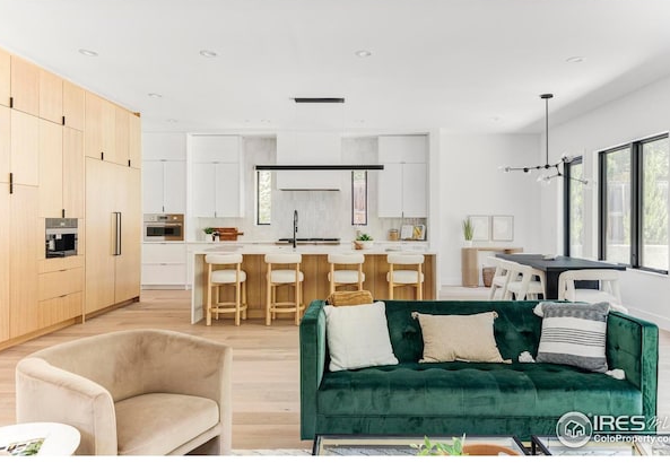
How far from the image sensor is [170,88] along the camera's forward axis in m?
5.85

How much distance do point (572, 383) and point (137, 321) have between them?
5.06 meters

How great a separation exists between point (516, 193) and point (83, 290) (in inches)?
293

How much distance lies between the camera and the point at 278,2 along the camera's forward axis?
3518mm

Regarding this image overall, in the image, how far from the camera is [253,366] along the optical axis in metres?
4.03

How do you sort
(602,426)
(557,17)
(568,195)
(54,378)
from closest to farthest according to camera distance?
(54,378)
(602,426)
(557,17)
(568,195)

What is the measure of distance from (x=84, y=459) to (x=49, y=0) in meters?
3.85

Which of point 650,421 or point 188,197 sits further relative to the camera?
point 188,197

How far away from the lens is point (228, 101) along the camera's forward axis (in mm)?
6446

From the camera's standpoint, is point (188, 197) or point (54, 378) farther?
point (188, 197)

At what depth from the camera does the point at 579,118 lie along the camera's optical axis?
7364 millimetres

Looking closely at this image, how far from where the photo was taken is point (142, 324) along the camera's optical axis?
5.69 meters

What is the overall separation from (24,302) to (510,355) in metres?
4.57

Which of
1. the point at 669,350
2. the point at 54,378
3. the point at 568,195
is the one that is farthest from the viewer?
the point at 568,195

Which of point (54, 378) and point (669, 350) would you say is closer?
point (54, 378)

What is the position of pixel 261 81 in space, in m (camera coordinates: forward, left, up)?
(5.54, 0.87, 1.83)

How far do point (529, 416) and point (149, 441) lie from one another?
1.80 meters

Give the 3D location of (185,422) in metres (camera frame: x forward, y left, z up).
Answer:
(1.98, 0.63, -0.79)

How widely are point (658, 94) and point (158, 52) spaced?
5.57 metres

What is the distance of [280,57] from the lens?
4.66 m

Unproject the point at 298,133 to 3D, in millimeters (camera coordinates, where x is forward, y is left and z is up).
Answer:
(6609, 513, 1444)

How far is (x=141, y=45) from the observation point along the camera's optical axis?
4.38 meters

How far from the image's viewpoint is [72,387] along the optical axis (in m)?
1.69
